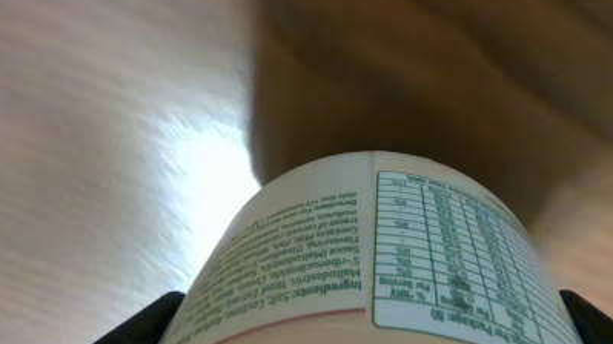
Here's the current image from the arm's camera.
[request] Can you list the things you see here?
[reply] labelled container, black gripper fingers, brown wood-like surface
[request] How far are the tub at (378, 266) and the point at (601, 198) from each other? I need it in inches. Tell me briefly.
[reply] It's about 2.8 inches.
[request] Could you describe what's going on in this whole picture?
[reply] A pale, rounded container with green printed text and a nutrition table fills the lower part of the view, with its label upside down. Dark gripper fingertips show on either side of it. Behind it is a blurry brown surface with a wood-like look, a bright glare and a dark shadow.
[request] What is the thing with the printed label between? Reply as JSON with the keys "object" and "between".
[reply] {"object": "pale rounded container", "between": "two black gripper fingers"}
